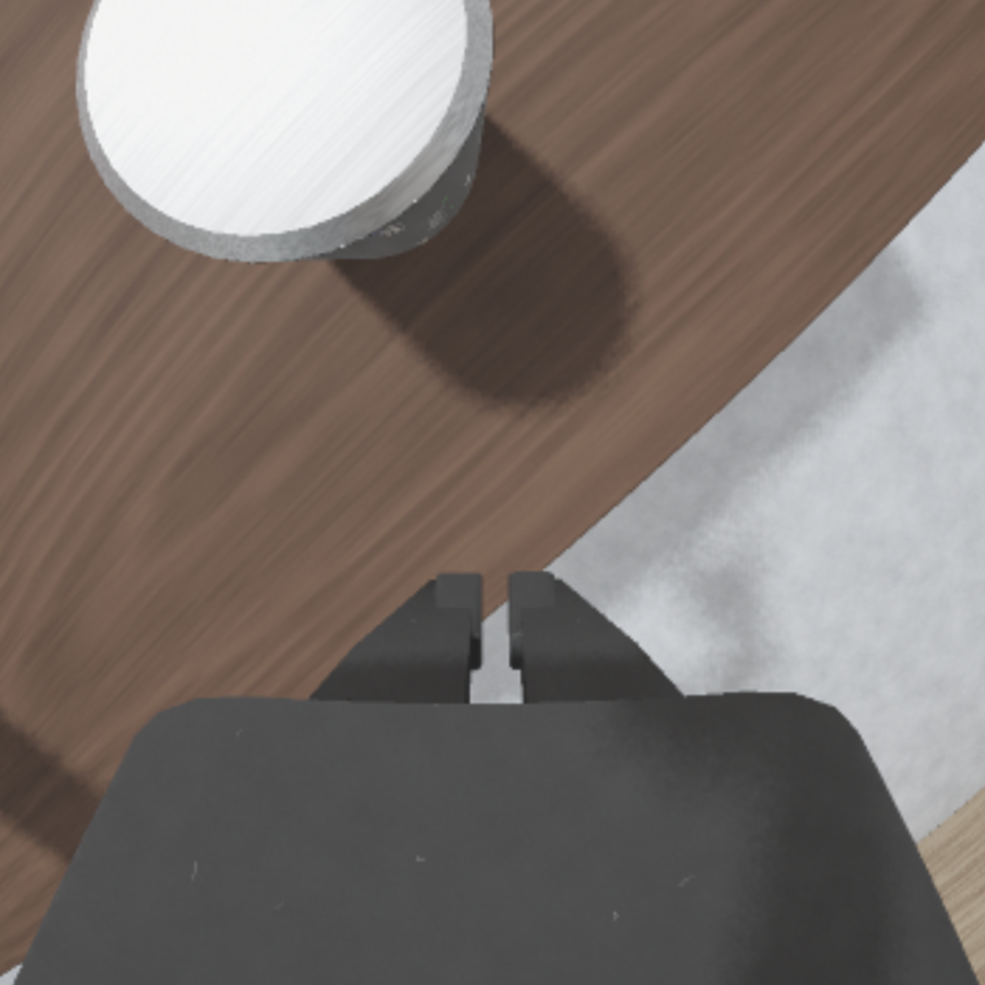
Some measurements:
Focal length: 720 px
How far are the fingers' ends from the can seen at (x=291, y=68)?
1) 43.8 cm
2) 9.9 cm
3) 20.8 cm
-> 2
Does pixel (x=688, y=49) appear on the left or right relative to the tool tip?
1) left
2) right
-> 2
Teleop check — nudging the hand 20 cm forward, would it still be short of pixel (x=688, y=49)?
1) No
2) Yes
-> 1
